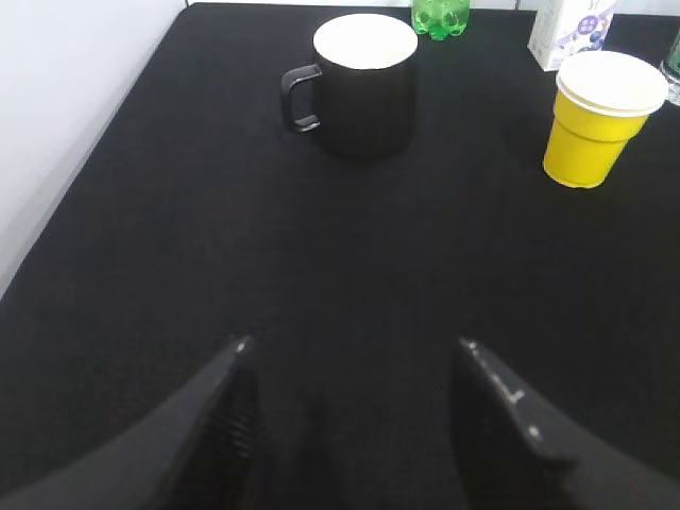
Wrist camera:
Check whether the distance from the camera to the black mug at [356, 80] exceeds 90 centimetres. No.
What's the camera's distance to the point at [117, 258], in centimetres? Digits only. 37.1
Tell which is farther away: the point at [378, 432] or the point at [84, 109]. point at [84, 109]
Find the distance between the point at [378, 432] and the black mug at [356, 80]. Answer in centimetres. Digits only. 24.4
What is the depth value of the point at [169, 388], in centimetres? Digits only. 30.7
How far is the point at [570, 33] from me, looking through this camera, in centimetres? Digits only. 50.0
